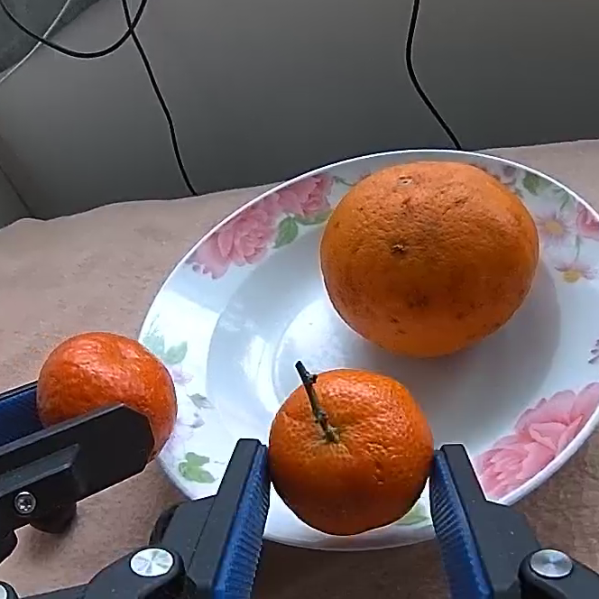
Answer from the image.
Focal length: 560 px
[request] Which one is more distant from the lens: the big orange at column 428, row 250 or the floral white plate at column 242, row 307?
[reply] floral white plate
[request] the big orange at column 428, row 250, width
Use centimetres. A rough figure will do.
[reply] 7
